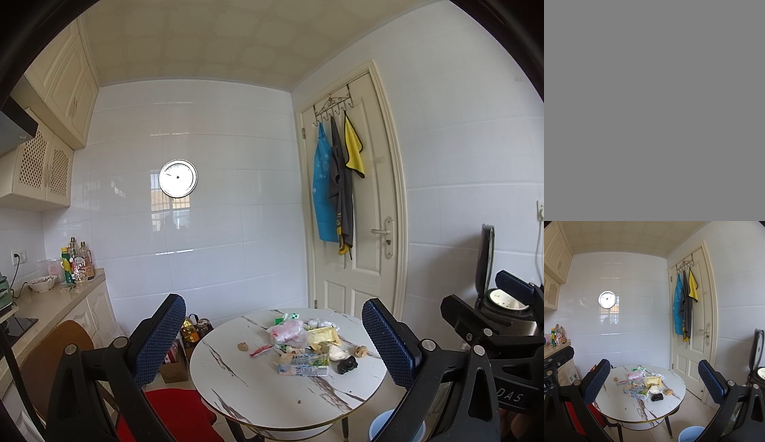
Going straight from the surface at (210, 131) to the yellow packet located at (323, 335) covers 175 cm.
A string stretched from the surface at (426, 75) to the surface at (133, 160) would measure 215 cm.
The estimated depth of the surface at (88, 200) from the camera is 126 cm.
The pink plastic bag located at (288, 333) lies at a distance from the surface at (88, 200) of about 177 cm.
Looking at the surface at (210, 131) and the pink plastic bag located at (288, 333), what sits nearer the lens is the pink plastic bag located at (288, 333).
The surface at (133, 160) lies at roughly 143 cm from the camera.
In this photo, of the surface at (309, 351) and the surface at (358, 55), the more distant one is the surface at (358, 55).
Checking the yellow packet located at (323, 335) against the surface at (426, 75), the one with less depth is the yellow packet located at (323, 335).
